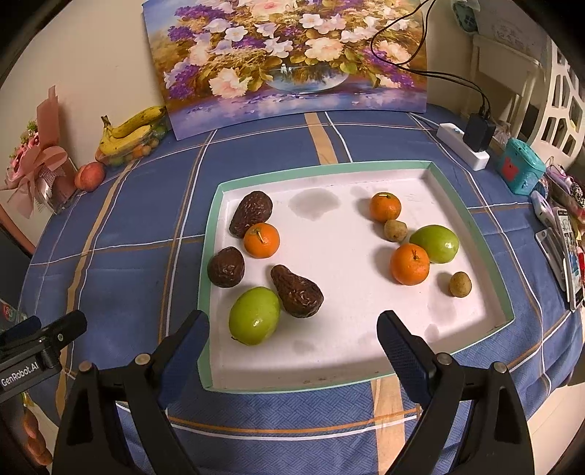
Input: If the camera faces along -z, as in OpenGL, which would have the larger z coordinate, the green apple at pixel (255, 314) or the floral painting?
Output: The green apple.
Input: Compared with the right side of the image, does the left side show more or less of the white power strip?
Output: Less.
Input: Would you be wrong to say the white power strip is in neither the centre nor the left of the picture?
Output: No.
